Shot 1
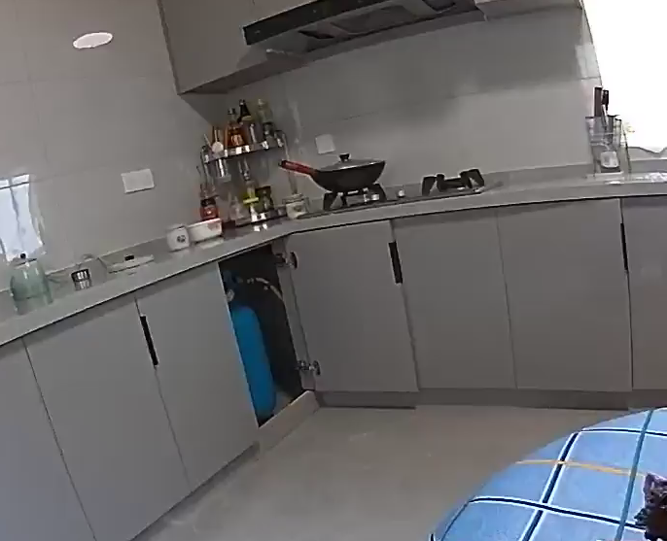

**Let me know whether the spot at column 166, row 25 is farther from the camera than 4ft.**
Yes

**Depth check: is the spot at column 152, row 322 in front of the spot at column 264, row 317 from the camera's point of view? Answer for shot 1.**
Yes

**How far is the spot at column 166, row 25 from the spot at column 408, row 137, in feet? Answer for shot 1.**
About 4.1ft

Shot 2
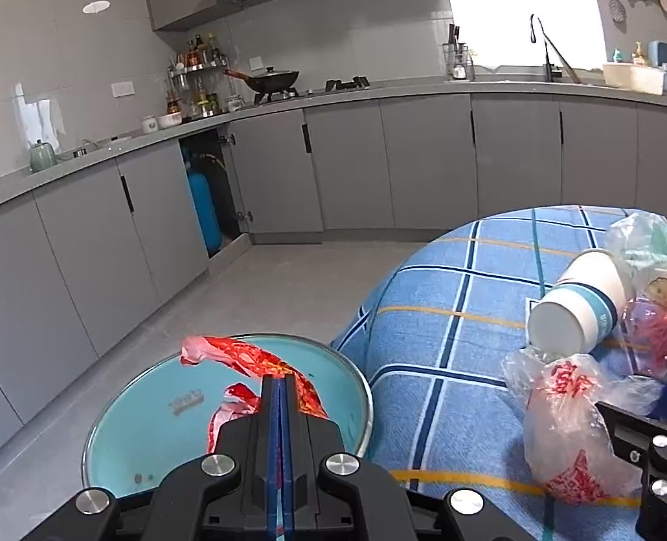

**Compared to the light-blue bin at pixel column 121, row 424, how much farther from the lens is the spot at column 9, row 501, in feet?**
About 1.4ft

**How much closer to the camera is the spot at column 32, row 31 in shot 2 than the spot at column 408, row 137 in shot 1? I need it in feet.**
4.4ft

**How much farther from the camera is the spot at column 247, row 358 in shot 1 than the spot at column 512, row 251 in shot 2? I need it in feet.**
5.9ft

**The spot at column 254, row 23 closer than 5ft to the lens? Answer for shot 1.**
No

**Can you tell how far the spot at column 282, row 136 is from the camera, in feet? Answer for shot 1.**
About 9.5ft

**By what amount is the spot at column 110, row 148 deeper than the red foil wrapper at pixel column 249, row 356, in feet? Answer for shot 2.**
About 3.6ft

